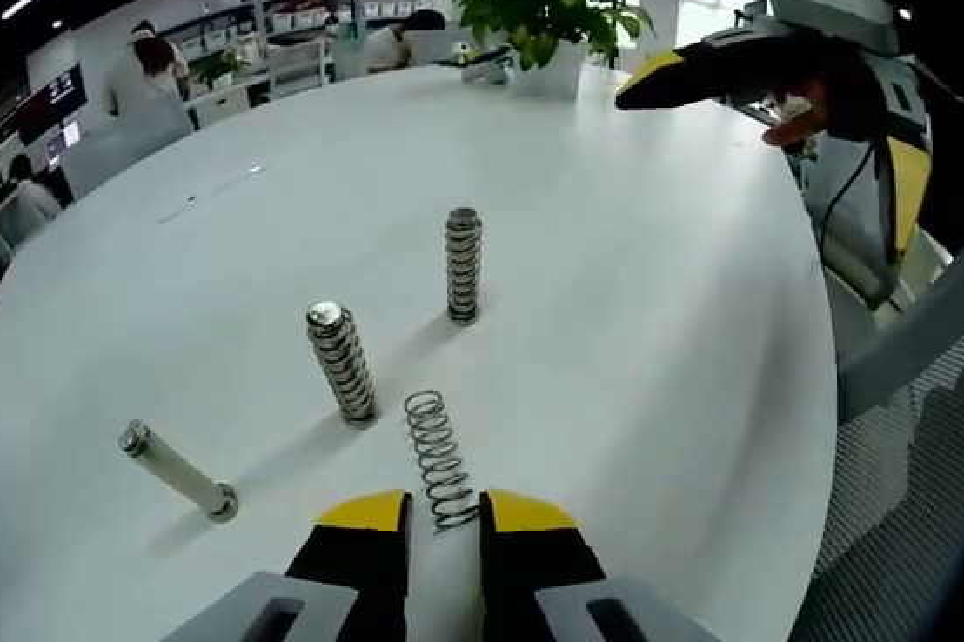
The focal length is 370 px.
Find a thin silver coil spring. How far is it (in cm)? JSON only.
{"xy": [439, 451], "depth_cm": 13.8}
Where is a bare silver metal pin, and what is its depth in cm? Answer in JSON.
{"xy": [176, 470], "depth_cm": 8.7}
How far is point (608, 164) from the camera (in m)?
0.347
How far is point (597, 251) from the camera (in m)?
0.229
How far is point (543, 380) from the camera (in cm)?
16.0
